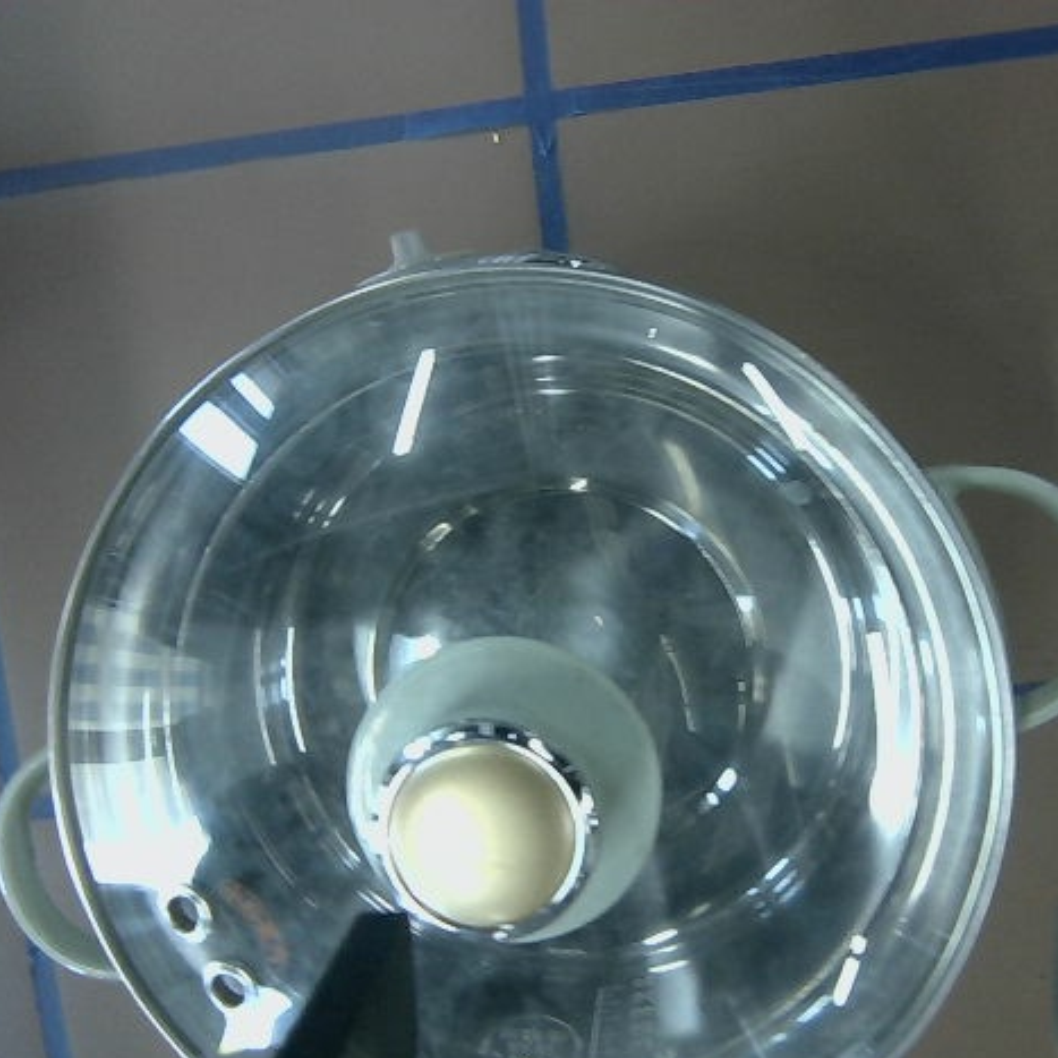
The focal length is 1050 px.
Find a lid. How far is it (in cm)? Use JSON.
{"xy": [522, 612], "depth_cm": 35.3}
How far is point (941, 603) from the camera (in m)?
0.271
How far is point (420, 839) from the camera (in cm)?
21.4
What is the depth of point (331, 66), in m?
0.390
